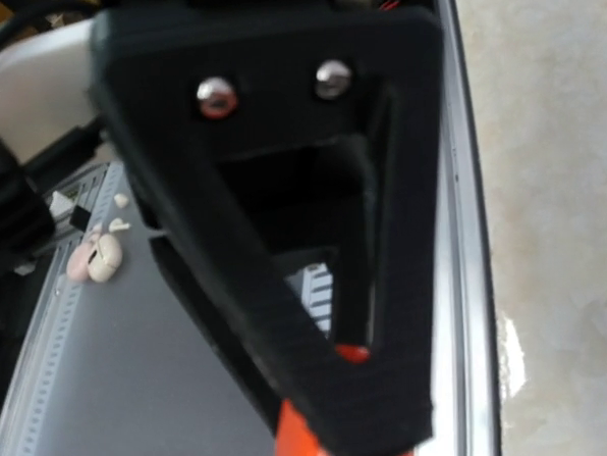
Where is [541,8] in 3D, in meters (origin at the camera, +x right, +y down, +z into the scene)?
(0.177, -0.163, 0.349)

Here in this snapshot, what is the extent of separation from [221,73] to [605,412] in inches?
8.70

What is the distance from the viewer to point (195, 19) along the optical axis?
0.275ft

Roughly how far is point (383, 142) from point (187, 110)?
0.112 ft

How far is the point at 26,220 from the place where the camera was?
0.119 metres

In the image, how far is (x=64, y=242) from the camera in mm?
680

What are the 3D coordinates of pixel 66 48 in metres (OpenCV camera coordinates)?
(-0.054, -0.041, 0.110)

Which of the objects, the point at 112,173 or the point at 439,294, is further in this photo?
the point at 112,173

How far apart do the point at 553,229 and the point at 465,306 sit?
6.4 cm

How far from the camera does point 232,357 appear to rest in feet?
0.429

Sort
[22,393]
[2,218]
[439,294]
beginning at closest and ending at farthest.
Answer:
[2,218], [439,294], [22,393]

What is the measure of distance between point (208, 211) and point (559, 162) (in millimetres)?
263

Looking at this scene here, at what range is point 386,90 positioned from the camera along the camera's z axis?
0.297 feet

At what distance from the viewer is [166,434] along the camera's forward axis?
0.375m

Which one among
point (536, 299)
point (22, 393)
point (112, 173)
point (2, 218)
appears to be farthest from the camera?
point (112, 173)

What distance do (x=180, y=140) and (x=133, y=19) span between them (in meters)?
0.024

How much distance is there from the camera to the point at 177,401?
0.385 m

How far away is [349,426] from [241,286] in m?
0.026

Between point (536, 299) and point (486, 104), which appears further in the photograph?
point (486, 104)

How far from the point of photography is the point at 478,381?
0.828 feet

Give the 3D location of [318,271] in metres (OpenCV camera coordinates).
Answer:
(0.010, 0.030, 0.357)

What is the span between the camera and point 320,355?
0.248 ft

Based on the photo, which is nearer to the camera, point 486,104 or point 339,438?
point 339,438
